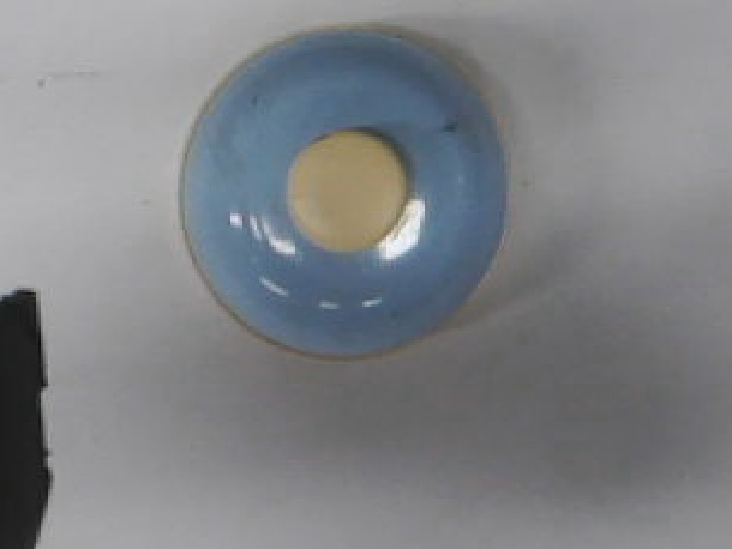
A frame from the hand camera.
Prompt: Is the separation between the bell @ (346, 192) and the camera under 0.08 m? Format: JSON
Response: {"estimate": false}

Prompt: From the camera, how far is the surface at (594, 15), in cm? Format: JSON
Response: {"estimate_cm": 24}

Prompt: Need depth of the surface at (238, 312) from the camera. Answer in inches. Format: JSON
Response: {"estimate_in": 8}

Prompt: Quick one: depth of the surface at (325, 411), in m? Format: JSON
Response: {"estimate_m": 0.24}

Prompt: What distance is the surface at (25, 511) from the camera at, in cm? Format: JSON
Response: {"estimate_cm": 12}

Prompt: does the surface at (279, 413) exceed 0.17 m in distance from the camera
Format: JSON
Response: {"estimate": true}

